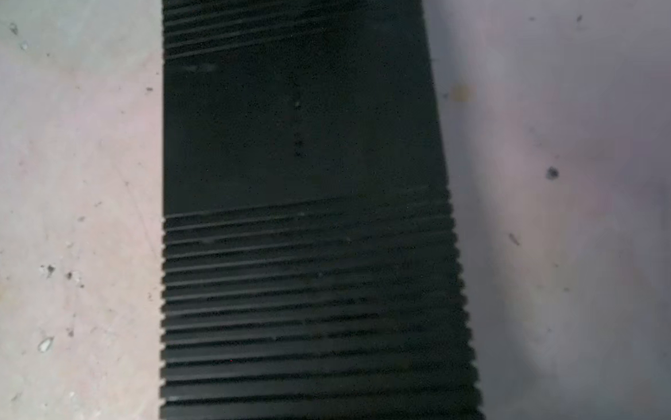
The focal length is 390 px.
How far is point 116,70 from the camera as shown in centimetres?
12.9

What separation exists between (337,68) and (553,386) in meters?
0.090

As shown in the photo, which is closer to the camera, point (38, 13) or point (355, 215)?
point (355, 215)

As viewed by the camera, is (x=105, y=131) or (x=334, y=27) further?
(x=105, y=131)

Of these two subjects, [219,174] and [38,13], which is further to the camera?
[38,13]

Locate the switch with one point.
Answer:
(311, 239)

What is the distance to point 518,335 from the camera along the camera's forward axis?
10.3 centimetres

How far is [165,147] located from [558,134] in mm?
106

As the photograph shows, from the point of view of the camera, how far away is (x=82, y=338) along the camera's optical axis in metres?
0.106

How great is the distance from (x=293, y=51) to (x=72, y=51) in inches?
3.57

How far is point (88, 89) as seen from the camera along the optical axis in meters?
0.127

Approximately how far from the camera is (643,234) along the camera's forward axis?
0.109m

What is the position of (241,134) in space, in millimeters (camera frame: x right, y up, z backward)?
(-23, 16, -91)

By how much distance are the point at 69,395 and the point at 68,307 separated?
0.024m

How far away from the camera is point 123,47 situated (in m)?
0.131

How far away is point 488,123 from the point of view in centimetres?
11.8

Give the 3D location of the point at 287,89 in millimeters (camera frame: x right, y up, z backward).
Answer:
(-12, 27, -95)

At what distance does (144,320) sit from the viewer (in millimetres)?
107
